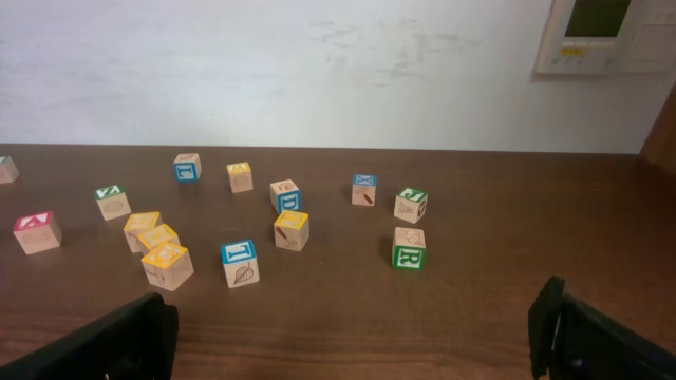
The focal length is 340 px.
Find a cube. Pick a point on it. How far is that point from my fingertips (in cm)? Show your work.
Where the fingertips would meet: at (334, 314), depth ~ 9.5 cm
Cube: at (36, 227), depth ~ 35.8 cm
Forward = object depth - fingertip depth = 35.8 - 9.5 = 26.3 cm
Right of the fingertips ~ -31.5 cm
Down from the fingertips ~ 0.6 cm
Total distance = sqrt(forward**2 + right**2 + down**2) = sqrt(26.3**2 + (-31.5)**2 + 0.6**2) = 41.0 cm
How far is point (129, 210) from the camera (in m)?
0.43
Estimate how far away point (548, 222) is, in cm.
43.5
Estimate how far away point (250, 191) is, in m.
0.49
